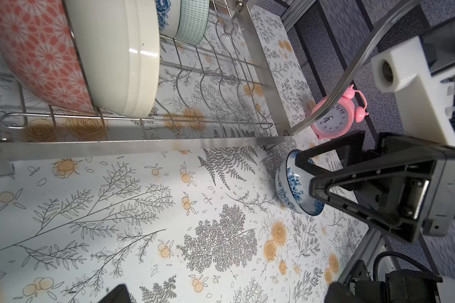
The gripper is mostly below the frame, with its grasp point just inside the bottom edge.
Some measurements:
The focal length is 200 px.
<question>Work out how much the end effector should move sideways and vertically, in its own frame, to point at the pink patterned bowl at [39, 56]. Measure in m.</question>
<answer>0.115 m to the left, 0.095 m up</answer>
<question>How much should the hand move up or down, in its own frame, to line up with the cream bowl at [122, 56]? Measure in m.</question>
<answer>0.096 m up</answer>
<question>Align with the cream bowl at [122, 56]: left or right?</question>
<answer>Left</answer>
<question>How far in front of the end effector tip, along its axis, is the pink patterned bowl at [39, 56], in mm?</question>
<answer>80 mm</answer>
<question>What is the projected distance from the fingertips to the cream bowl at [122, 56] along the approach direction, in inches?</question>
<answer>4.2 in</answer>
